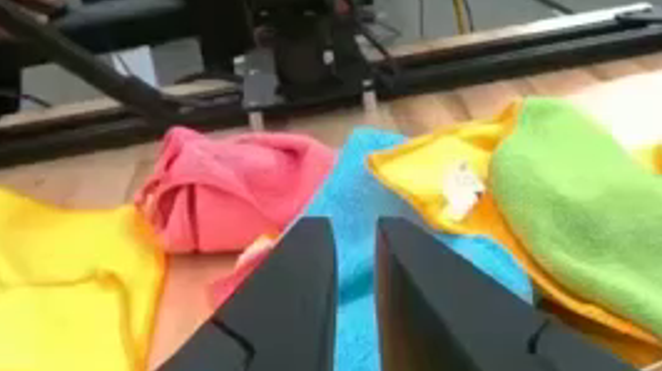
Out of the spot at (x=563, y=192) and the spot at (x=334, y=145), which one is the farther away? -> spot at (x=334, y=145)
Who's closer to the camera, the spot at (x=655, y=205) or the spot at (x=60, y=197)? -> spot at (x=655, y=205)
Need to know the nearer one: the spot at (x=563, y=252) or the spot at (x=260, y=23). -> spot at (x=563, y=252)
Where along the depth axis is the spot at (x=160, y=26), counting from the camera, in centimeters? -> 109.8
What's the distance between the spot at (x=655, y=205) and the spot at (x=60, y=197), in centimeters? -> 47.7
